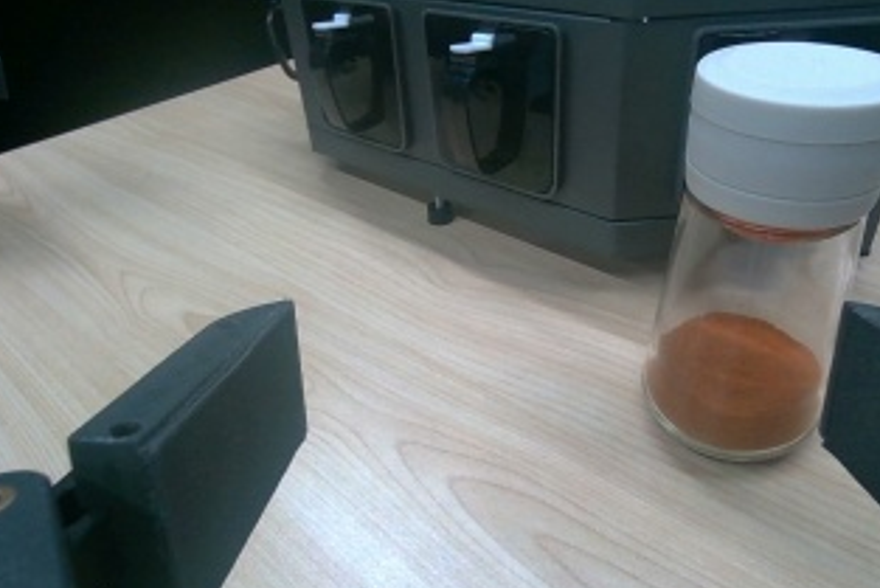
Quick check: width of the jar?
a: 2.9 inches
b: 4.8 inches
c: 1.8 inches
c
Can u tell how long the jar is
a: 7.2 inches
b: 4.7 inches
b
